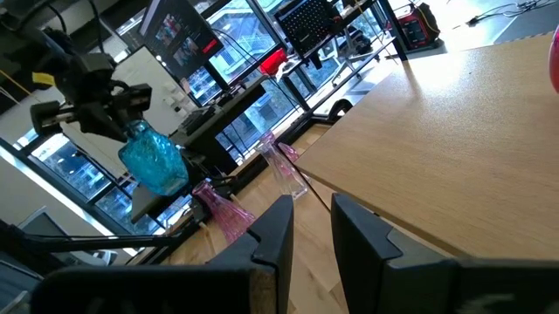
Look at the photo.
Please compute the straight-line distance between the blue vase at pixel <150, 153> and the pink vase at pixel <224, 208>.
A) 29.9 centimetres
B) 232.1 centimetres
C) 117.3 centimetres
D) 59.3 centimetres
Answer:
A)
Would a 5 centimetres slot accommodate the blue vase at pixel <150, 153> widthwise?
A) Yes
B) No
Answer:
B)
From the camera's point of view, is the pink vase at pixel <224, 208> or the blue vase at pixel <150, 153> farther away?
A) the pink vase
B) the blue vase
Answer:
A)
